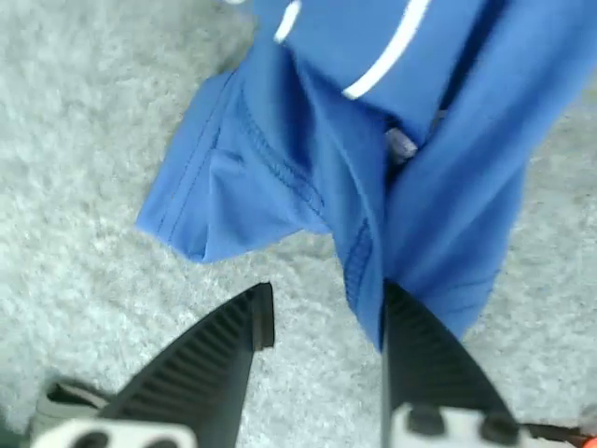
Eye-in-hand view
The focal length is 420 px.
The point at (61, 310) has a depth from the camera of 9 inches.
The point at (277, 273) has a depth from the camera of 8 inches.
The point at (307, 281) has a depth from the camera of 8 inches.
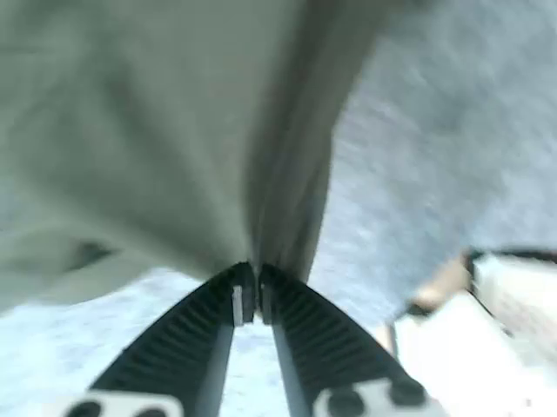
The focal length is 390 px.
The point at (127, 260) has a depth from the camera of 7 inches.
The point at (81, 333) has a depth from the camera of 8 inches.
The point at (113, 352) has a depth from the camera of 8 inches.
